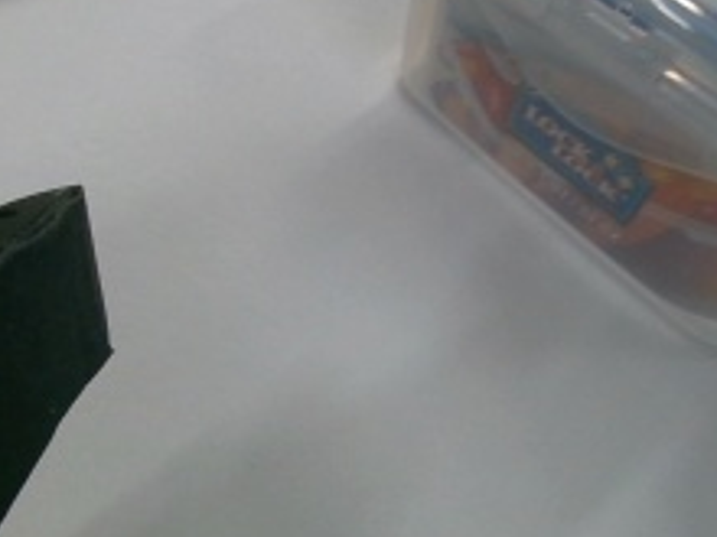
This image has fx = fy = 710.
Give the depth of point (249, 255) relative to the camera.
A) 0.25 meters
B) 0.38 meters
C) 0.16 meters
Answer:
C)
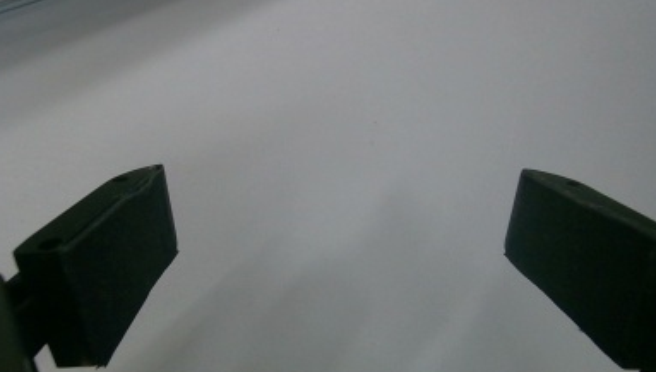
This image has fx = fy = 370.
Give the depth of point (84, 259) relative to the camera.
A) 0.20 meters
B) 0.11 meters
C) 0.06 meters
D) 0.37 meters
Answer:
C)
